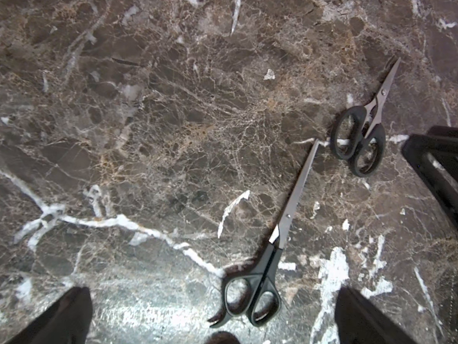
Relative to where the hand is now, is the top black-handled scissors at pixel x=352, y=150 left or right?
right
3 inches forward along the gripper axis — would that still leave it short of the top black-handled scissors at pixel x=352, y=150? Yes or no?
yes
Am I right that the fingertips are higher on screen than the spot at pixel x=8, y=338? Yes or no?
yes
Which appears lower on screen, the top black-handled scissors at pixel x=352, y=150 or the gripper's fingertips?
the gripper's fingertips
